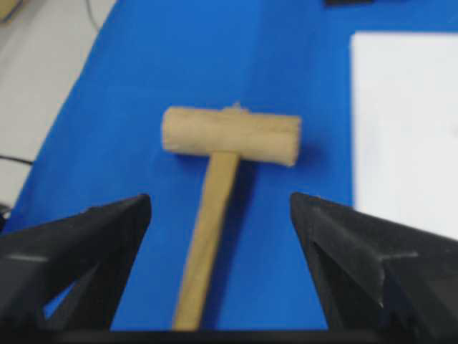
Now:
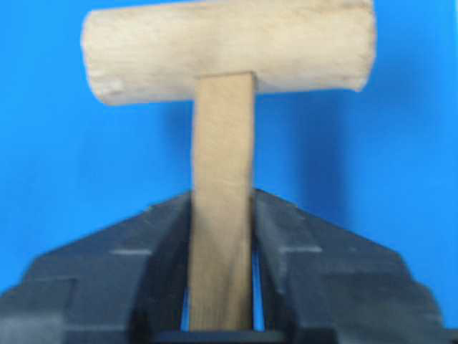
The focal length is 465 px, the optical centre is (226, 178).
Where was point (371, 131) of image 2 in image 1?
[321, 175]
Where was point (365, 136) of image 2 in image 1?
[318, 178]
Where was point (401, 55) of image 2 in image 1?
[341, 137]
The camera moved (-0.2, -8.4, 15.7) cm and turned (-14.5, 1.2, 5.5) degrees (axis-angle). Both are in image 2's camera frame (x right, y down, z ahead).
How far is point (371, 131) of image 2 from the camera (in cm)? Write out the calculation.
Same point in image 1: (321, 175)
Lens distortion: small
Corrected for the turn = (321, 175) rotated by (14.5, -1.2, -5.5) degrees = (308, 46)
Parallax in y = 46 - 131 = -85 px
Pixels from centre = 46 - 178 = -132 px
Depth = (focal length * move down - pixels from centre * move ahead) / parallax = (465 * (-8.4) - (-132) * 15.7) / (-85) = (-3906 - (-2072.4)) / (-85) = -1833.6 / (-85) = 21.6 cm
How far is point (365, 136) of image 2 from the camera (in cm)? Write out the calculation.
Same point in image 1: (318, 178)
Lens distortion: small
Corrected for the turn = (318, 178) rotated by (14.5, -1.2, -5.5) degrees = (305, 49)
Parallax in y = 49 - 136 = -87 px
Pixels from centre = 49 - 178 = -129 px
Depth = (focal length * move down - pixels from centre * move ahead) / parallax = (465 * (-8.4) - (-129) * 15.7) / (-87) = (-3906 - (-2025.3)) / (-87) = -1880.7 / (-87) = 21.6 cm
